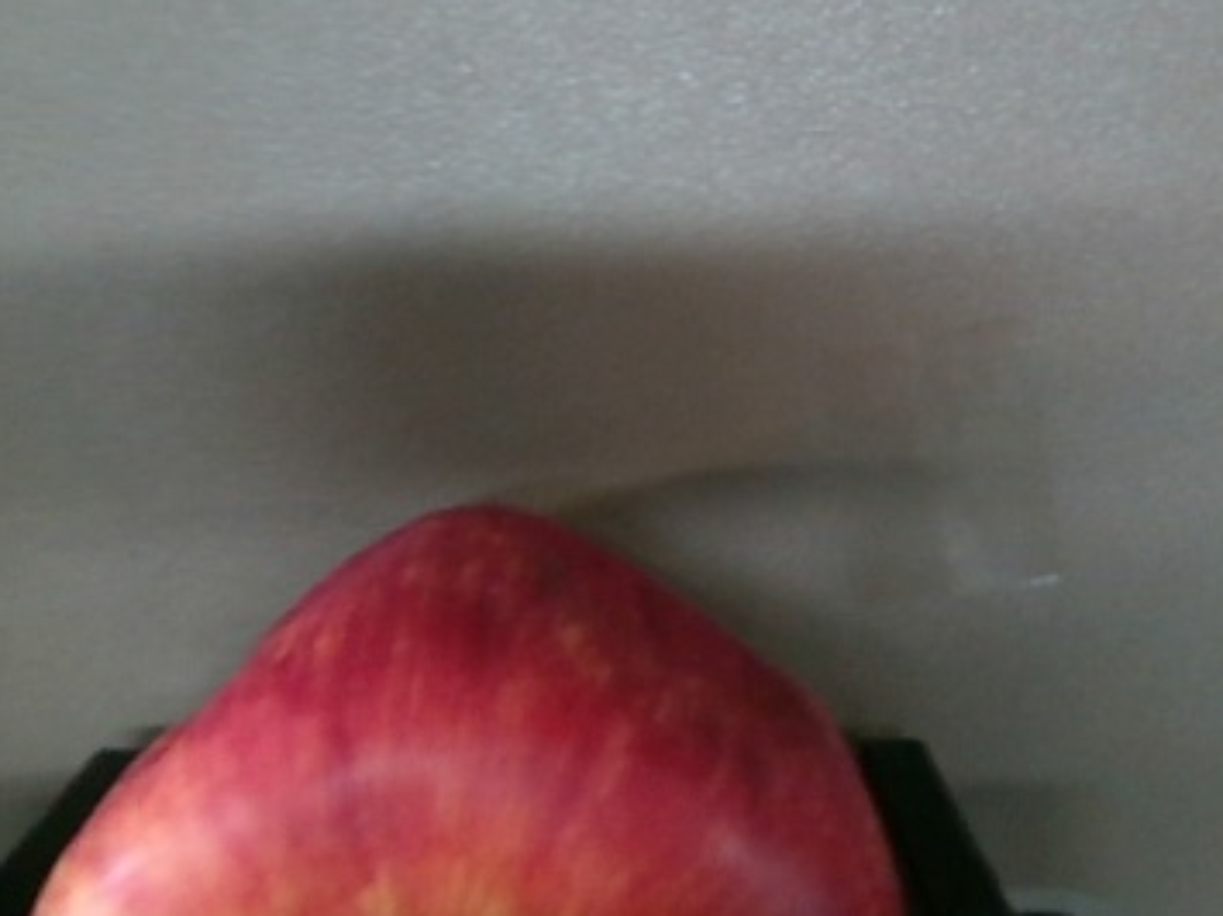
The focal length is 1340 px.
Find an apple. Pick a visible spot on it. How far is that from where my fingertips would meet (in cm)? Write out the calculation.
Where the fingertips would meet: at (516, 788), depth ≈ 16.4 cm
Apple: at (501, 835), depth ≈ 8.9 cm
Ahead = object depth - fingertip depth = 8.9 - 16.4 = -7.5 cm
Right of the fingertips ≈ 0.4 cm
Down from the fingertips ≈ -2.5 cm
Straight-line distance = sqrt(ahead^2 + right^2 + down^2) = sqrt((-7.5)^2 + 0.4^2 + (-2.5)^2) = 7.9 cm
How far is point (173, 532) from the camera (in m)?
0.147
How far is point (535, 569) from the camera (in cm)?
11.0
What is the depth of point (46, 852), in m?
0.125
